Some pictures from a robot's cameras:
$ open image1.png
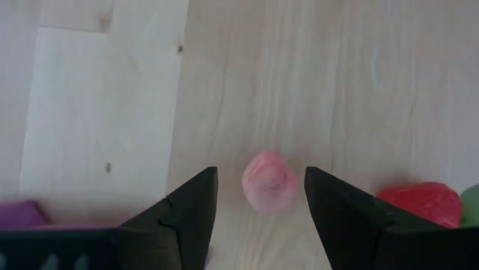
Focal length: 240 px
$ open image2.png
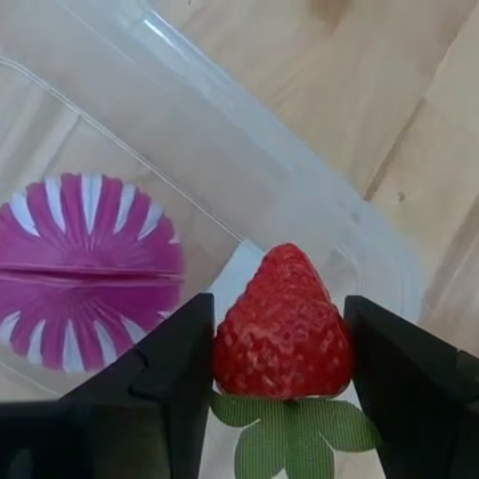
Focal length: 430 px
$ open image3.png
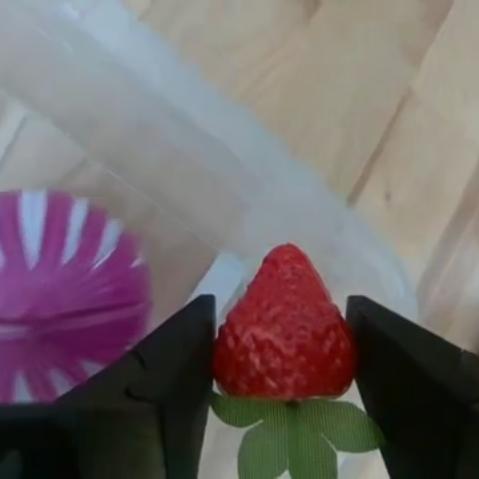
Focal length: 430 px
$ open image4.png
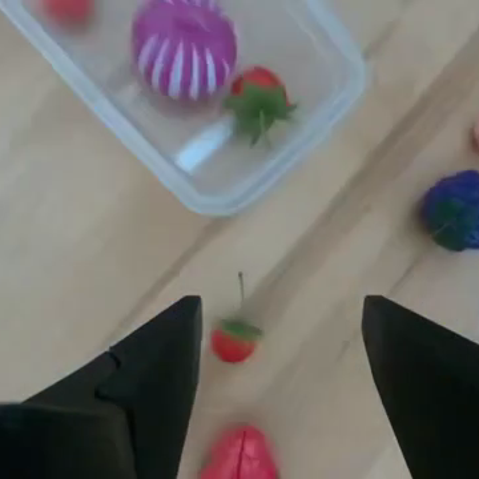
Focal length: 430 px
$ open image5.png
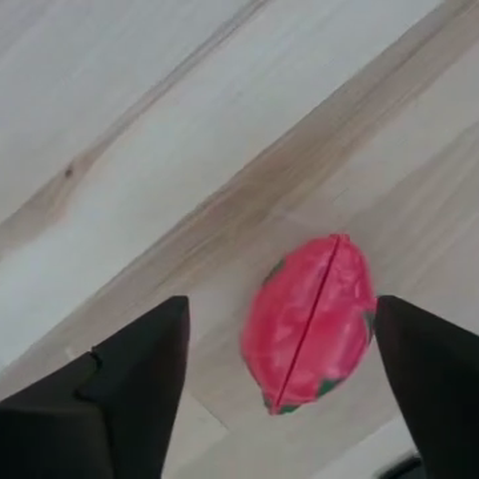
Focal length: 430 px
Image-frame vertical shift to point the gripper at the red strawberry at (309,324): down
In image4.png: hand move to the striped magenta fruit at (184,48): 0.042 m left / 0.074 m up / 0.135 m forward
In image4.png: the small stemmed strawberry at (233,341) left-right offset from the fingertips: 0.018 m left
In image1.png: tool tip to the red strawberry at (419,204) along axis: 0.005 m
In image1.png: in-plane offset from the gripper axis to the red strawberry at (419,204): 0.079 m right / 0.017 m down
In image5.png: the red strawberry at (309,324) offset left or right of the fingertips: 0.012 m right
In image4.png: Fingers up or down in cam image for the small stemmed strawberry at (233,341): down
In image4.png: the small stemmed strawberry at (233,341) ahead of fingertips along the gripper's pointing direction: 0.111 m
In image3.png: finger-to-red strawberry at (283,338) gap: 0.024 m
